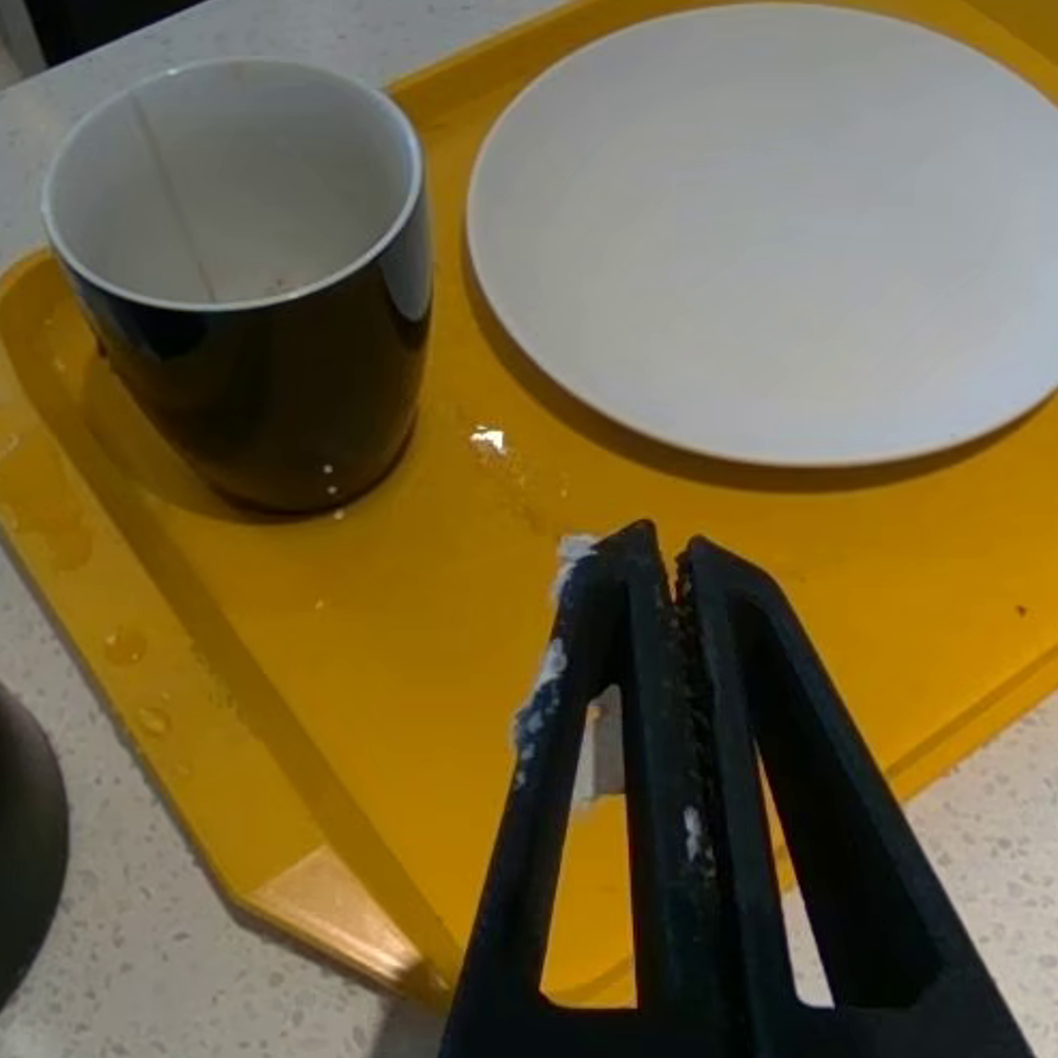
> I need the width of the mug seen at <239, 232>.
Roughly 8.5 centimeters.
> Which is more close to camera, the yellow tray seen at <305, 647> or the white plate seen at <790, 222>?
The yellow tray is the nearer one.
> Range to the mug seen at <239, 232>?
Around 38.5 centimeters.
